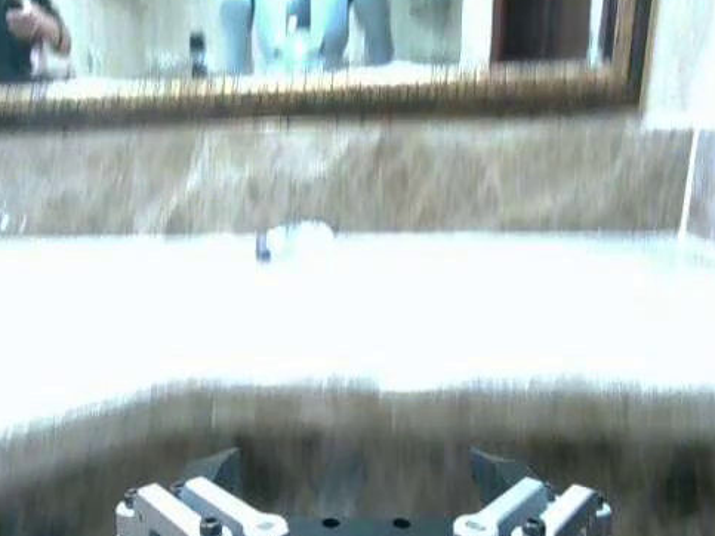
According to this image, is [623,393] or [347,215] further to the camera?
[347,215]

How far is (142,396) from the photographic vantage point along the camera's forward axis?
351mm

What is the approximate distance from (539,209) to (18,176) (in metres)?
0.786

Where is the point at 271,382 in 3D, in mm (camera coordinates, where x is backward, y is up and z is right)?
(-368, -67, -67)

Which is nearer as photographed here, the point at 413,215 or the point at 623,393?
the point at 623,393

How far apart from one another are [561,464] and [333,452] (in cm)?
17.5

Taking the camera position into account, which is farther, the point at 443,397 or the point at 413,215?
the point at 413,215

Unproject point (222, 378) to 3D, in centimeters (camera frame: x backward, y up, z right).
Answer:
(-36.8, -6.5, -10.5)

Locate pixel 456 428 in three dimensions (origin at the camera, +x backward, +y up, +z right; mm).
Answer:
(-367, -92, 75)

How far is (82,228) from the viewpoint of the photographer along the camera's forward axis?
734 millimetres

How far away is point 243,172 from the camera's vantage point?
713 millimetres

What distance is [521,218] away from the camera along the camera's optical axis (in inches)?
27.57

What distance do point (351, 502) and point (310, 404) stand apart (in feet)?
0.234

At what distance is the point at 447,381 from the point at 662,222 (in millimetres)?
486

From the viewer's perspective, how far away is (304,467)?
375 mm

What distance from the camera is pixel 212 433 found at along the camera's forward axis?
37.1 cm

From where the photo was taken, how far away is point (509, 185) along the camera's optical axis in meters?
0.696

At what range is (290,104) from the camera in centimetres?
69.2

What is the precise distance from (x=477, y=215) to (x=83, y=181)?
1.947 feet

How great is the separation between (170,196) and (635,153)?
66.1 centimetres

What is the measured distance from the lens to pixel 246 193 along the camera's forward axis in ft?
2.350
